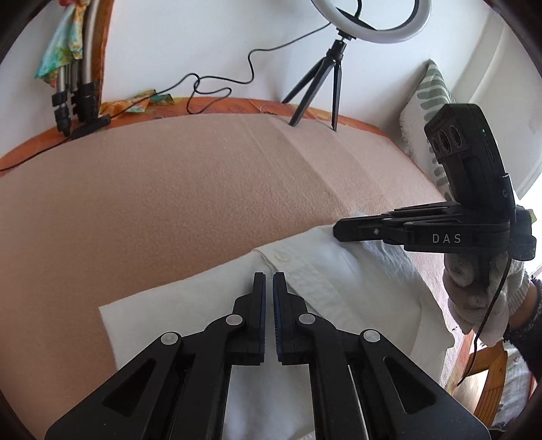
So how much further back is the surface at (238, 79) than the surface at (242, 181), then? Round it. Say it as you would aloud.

twelve centimetres

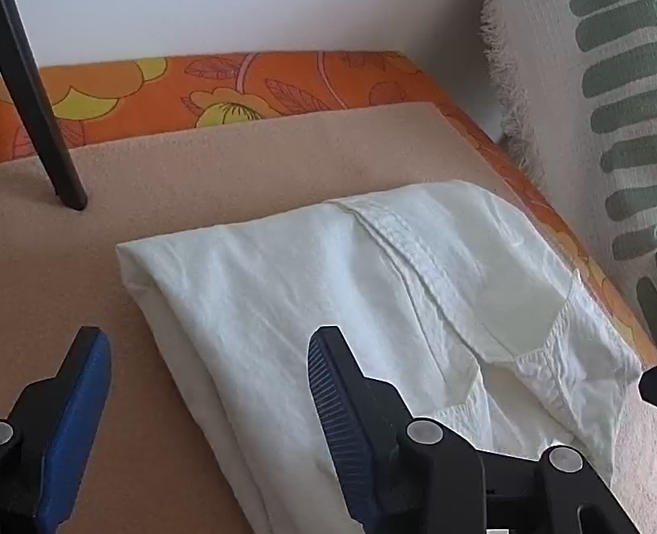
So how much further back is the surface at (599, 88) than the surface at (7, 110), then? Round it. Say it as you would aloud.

twenty-three centimetres

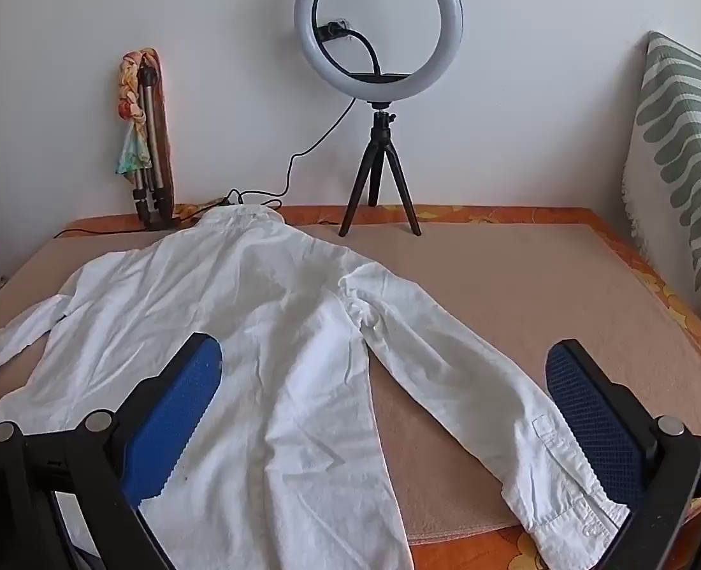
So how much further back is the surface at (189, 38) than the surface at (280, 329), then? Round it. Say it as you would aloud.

thirteen centimetres

